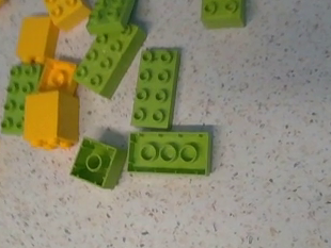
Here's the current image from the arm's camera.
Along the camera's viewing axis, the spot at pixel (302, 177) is 29 cm out.
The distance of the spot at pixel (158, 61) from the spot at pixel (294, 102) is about 11 cm.
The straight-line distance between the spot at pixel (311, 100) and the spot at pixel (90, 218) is 19 cm.
